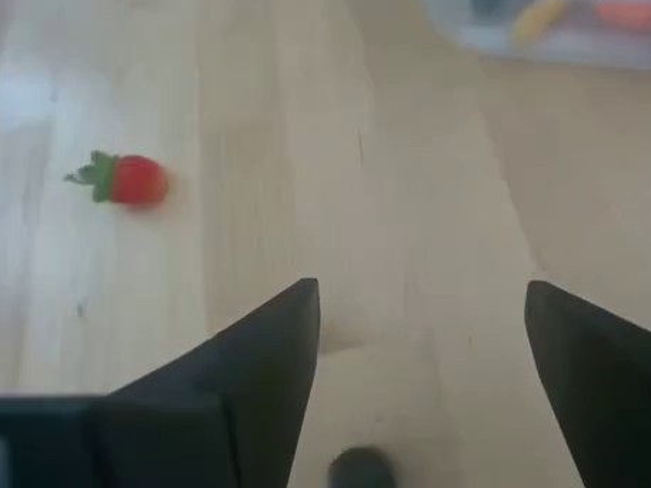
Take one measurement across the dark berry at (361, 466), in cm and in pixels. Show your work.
True span ≈ 2.4 cm
Endpoints: (329, 466), (393, 466)
Span in pixels = 393 - 329 = 64 px
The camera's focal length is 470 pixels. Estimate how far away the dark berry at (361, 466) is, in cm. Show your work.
Distance from the camera = focal length * true span / span in pixels = 470 * 2.4 / 64 = 17.6 cm
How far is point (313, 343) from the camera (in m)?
0.095
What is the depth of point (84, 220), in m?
0.266
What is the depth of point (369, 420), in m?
0.179
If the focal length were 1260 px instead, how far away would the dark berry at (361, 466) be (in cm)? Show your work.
Distance from the camera = focal length * true span / span in pixels = 1260 * 2.4 / 64 = 47.2 cm
